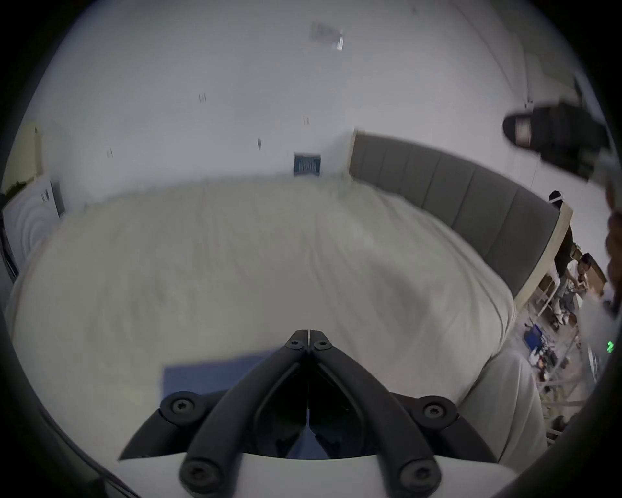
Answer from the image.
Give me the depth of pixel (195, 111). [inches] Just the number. 26.7
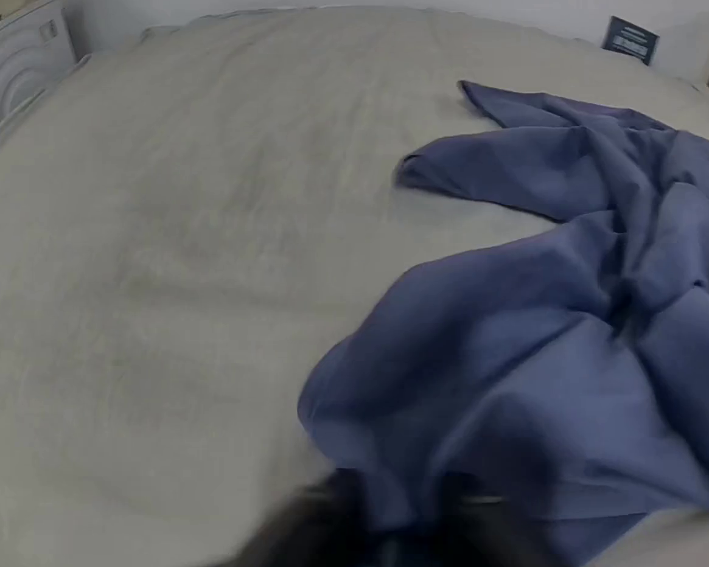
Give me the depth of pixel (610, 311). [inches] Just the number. 5.1
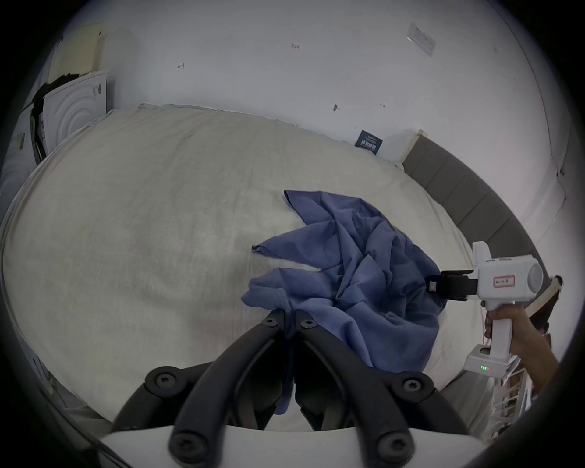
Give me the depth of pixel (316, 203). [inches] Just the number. 12.9
